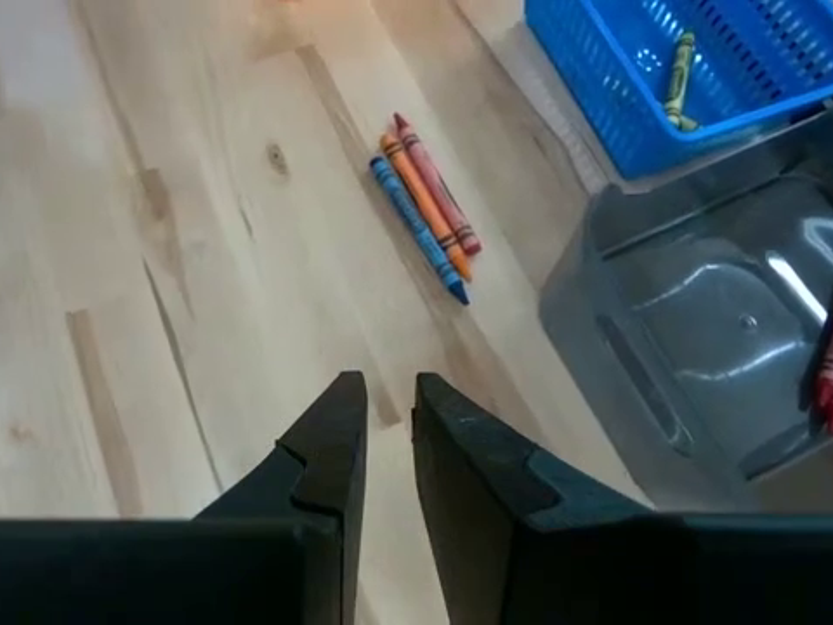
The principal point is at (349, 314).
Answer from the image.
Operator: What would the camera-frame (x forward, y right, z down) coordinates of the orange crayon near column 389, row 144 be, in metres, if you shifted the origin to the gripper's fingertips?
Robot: (0.192, 0.013, -0.105)
